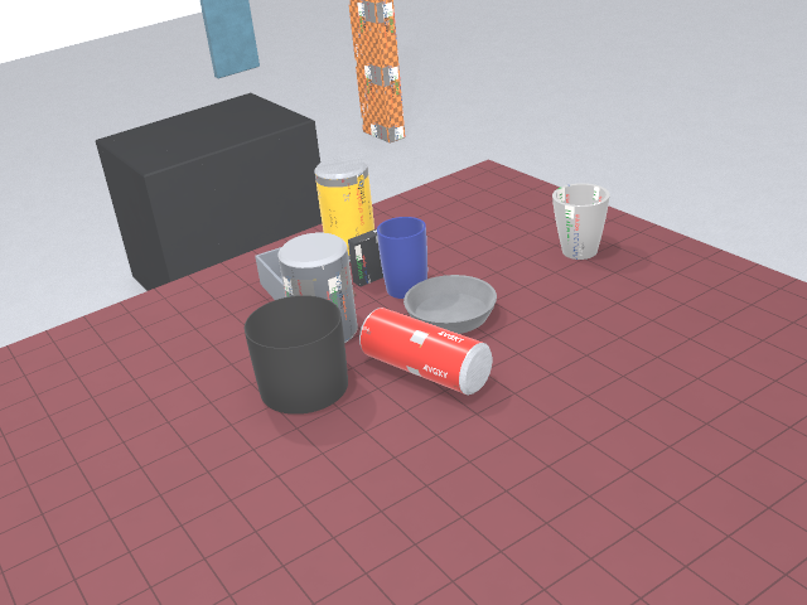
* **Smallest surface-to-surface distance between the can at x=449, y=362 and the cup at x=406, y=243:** 85 millimetres
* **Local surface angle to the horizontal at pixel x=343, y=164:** 0 deg
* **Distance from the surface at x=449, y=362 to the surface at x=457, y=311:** 156 millimetres
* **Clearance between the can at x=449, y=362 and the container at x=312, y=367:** 21 millimetres
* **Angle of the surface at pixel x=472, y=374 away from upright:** 1 deg
